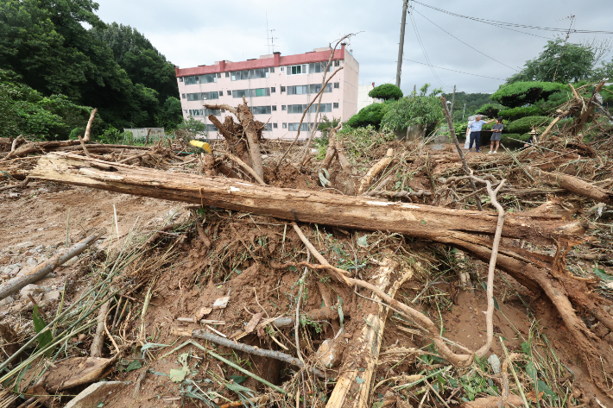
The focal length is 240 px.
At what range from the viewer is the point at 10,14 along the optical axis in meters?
19.4

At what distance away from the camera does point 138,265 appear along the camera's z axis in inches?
86.8

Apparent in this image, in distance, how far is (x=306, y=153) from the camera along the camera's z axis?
3.37 m

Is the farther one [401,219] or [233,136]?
[233,136]

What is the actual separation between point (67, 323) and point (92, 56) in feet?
117

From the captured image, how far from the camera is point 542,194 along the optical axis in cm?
351

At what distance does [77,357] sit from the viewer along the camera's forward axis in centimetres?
159

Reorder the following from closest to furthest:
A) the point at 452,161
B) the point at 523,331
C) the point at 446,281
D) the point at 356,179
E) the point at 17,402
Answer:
1. the point at 17,402
2. the point at 523,331
3. the point at 446,281
4. the point at 356,179
5. the point at 452,161

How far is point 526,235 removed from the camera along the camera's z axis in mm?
1790

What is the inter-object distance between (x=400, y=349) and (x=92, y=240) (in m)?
3.20

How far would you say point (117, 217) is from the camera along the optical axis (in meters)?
3.68

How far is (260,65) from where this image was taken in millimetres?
26812

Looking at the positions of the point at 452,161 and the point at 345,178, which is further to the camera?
the point at 452,161

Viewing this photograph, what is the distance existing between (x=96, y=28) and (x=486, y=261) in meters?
43.5

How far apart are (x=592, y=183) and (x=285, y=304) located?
4.33m

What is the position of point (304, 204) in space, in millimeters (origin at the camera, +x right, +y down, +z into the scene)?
(-19, 8, 2113)

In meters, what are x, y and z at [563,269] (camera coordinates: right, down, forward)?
(1.92, 0.49, 1.78)

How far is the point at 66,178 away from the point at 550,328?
438 cm

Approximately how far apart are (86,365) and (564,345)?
329 cm

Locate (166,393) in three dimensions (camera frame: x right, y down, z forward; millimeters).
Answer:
(-821, 1112, 1394)

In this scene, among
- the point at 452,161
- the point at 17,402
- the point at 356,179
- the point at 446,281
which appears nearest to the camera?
the point at 17,402

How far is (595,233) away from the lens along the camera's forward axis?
288cm

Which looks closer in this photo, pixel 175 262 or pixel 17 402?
pixel 17 402
